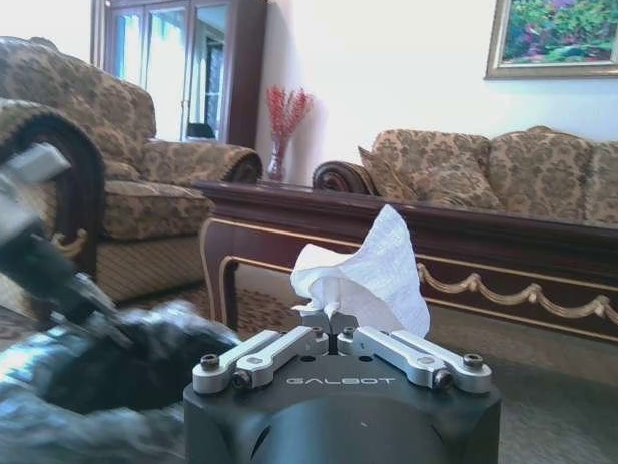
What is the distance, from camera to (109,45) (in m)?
3.541

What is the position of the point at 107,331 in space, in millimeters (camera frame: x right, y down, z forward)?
(-210, 103, 405)

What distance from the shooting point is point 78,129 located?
1.117 metres

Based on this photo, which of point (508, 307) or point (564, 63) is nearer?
point (508, 307)

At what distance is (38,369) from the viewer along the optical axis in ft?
1.092

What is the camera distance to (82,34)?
3.409m

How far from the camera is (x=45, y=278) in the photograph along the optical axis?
14.69 inches

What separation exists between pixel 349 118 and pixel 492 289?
2496 mm

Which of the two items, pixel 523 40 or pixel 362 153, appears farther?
pixel 523 40

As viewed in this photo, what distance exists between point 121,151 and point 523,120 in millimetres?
2425

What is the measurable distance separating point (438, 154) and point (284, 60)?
5.272 ft

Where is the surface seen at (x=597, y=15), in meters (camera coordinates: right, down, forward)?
(1.735, -1.303, 2.344)

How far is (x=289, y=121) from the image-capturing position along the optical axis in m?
3.179

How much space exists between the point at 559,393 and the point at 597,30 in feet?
7.559

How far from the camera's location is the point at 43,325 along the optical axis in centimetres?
116.7

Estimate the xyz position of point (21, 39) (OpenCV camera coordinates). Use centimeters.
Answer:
(-117.7, -78.9, 158.8)

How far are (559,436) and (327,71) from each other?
112.72 inches

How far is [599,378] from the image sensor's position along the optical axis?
1.289 meters

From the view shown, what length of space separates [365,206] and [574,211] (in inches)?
73.33

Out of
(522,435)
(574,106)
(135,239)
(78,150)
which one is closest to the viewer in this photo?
(522,435)

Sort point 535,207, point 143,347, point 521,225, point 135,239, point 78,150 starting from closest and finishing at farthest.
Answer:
point 143,347 → point 521,225 → point 78,150 → point 135,239 → point 535,207

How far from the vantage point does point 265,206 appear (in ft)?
3.306

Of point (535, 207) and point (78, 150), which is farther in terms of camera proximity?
point (535, 207)
